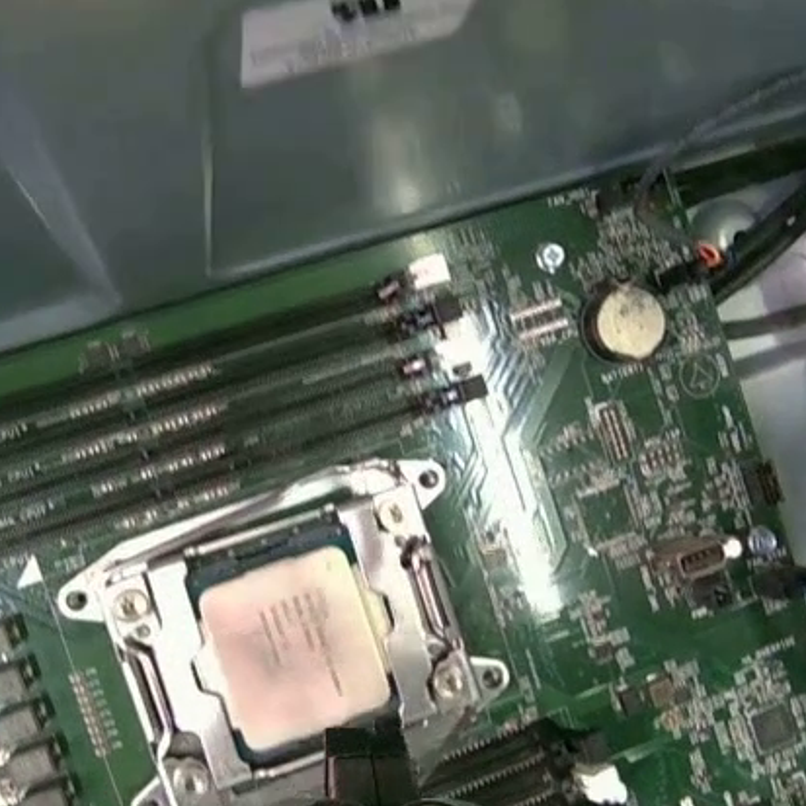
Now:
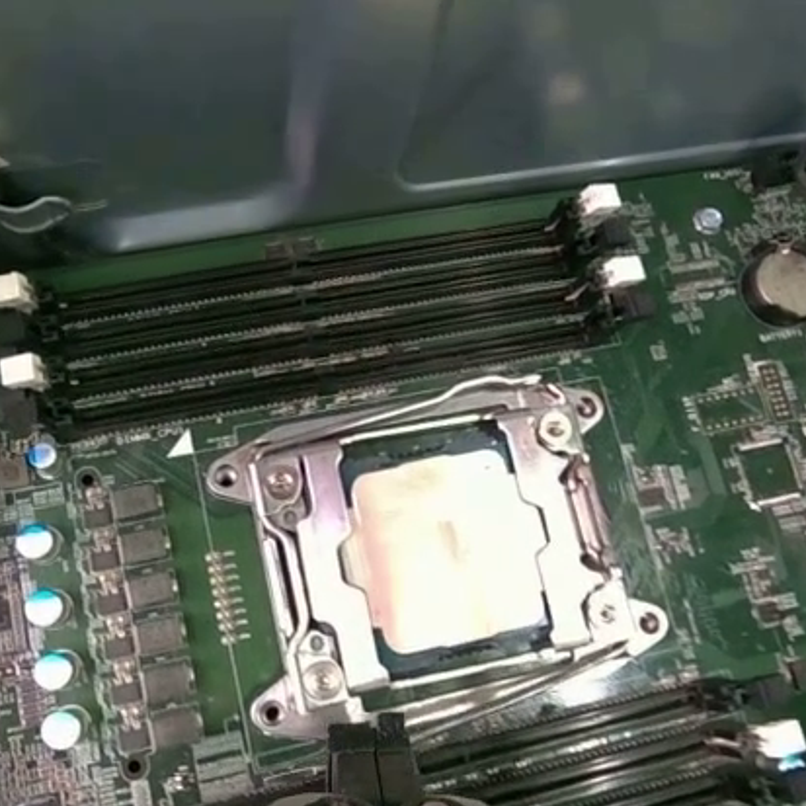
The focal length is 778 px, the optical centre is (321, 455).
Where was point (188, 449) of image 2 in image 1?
[36, 576]
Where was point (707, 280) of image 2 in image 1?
[549, 322]
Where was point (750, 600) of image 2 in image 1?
[587, 640]
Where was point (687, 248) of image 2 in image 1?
[530, 290]
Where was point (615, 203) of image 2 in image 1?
[443, 277]
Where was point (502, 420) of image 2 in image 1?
[343, 510]
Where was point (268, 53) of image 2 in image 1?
[22, 244]
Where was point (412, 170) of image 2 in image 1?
[228, 262]
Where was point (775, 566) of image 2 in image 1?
[610, 606]
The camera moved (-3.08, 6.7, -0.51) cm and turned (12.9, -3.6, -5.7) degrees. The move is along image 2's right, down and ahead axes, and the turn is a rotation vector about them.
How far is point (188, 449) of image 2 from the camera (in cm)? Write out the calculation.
Match in image 1: (36, 576)
Lens distortion: small
Without the rotation = (36, 576) rotated by (-12.9, 3.6, 5.7) degrees = (56, 732)
Parallax in y = 732 - 449 = 283 px
Pixels from centre = 732 - 455 = 277 px
Depth = (focal length × move down - pixels from centre × move ahead) / parallax = (778 × 6.7 - 277 × (-0.51)) / 283 = (5212.6 - (-141.27)) / 283 = 5353.87 / 283 = 18.9 cm
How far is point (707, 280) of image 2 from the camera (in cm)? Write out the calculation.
Match in image 1: (549, 322)
Lens distortion: small
Without the rotation = (549, 322) rotated by (-12.9, 3.6, 5.7) degrees = (604, 523)
Parallax in y = 523 - 280 = 243 px
Pixels from centre = 523 - 455 = 68 px
Depth = (focal length × move down - pixels from centre × move ahead) / parallax = (778 × 6.7 - 68 × (-0.51)) / 243 = (5212.6 - (-34.68)) / 243 = 5247.28 / 243 = 21.6 cm
